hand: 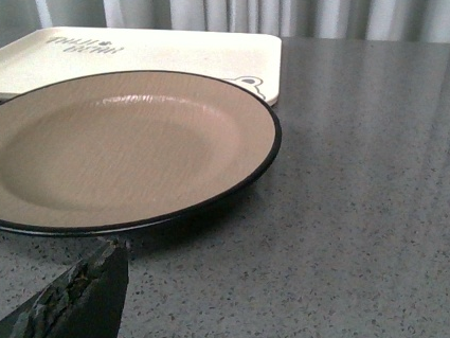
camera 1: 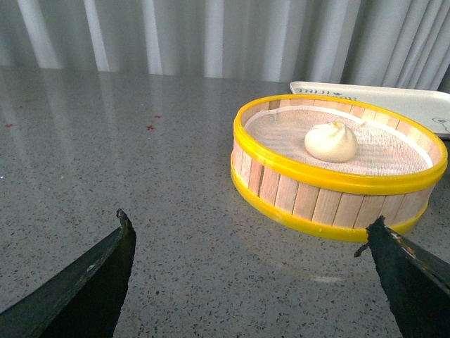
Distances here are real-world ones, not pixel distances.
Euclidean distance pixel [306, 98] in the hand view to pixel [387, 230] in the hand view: 23.5 centimeters
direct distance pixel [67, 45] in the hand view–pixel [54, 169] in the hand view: 41.0 centimeters
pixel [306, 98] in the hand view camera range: 47.7 centimeters
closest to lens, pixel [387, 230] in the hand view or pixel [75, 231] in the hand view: pixel [75, 231] in the hand view
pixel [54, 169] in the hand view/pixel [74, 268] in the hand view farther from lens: pixel [54, 169] in the hand view
